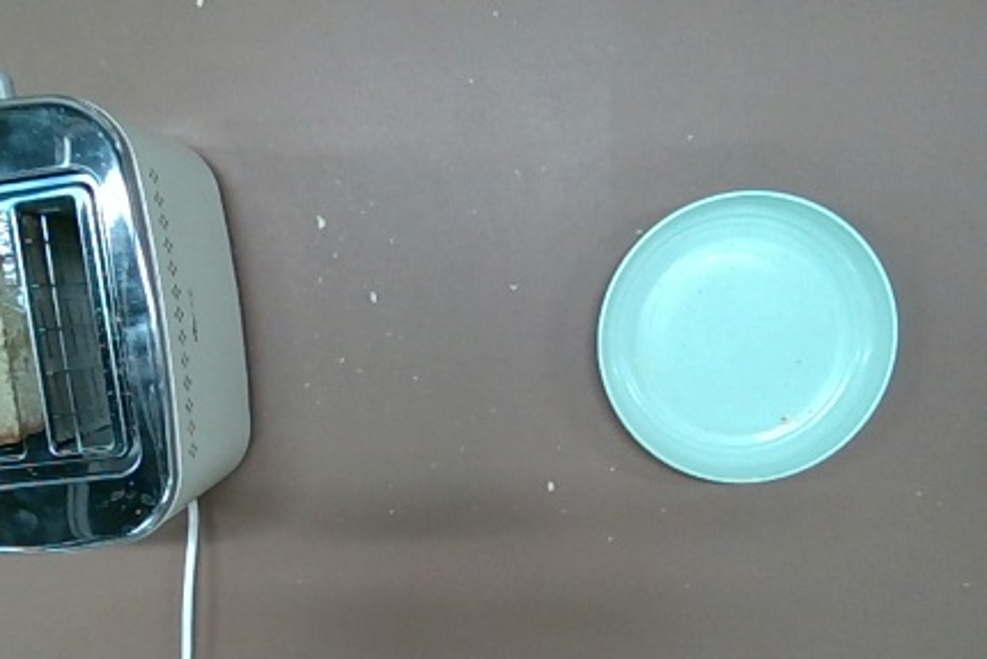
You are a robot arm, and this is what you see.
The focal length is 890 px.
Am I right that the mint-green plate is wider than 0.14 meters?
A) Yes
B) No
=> A
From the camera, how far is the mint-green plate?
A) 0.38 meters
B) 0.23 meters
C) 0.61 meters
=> C
